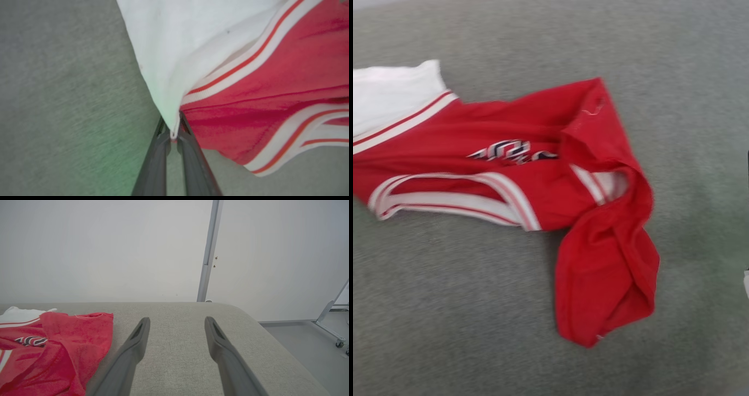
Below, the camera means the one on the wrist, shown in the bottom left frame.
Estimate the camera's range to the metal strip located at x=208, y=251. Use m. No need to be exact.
0.61m
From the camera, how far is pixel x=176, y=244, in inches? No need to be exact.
21in
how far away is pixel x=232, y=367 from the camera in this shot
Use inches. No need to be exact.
3in
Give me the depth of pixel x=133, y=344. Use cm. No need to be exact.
8cm
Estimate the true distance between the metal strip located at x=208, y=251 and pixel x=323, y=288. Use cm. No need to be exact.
88cm
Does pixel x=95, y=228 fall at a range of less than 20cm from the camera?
no
